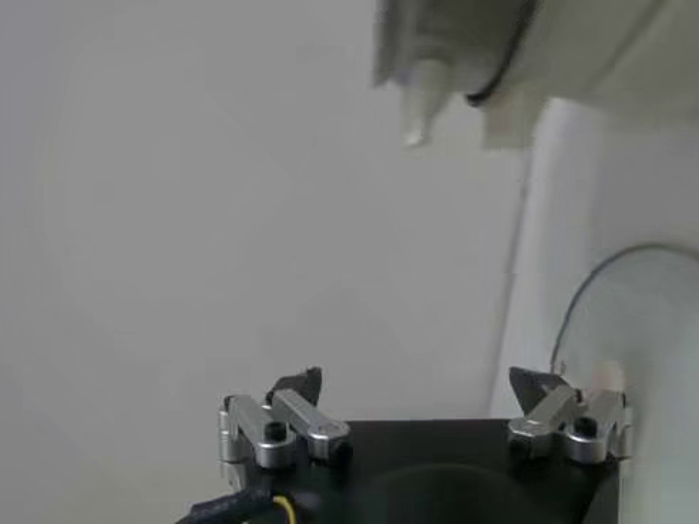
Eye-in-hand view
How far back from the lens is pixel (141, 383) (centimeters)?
68.8
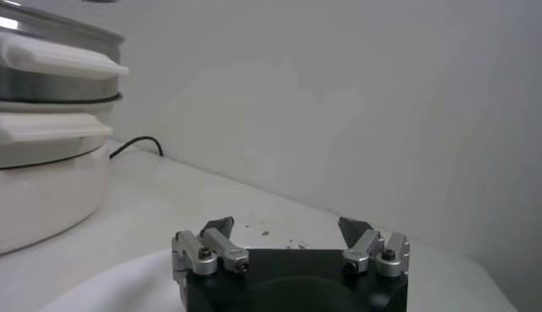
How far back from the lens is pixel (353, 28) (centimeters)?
45.8
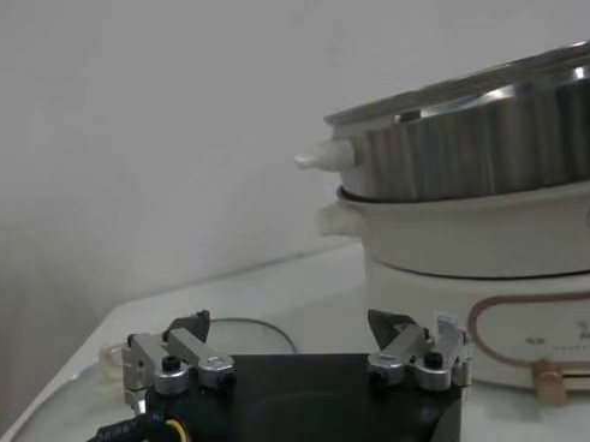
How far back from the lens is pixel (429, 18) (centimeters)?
65.1
